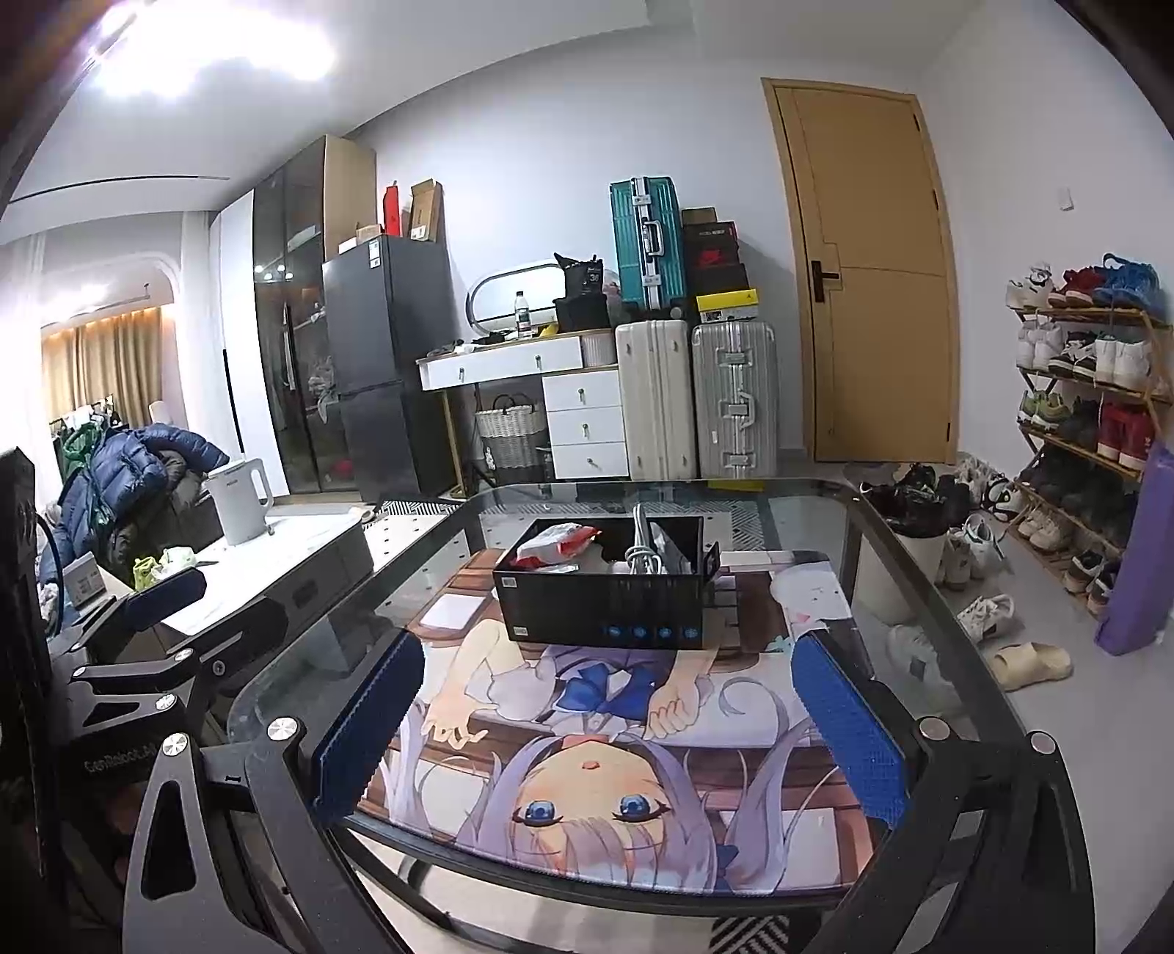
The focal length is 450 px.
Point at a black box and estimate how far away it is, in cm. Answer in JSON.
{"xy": [621, 610], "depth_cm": 35.9}
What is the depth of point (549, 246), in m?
2.072
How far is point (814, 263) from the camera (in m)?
1.808
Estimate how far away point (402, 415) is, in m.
2.047
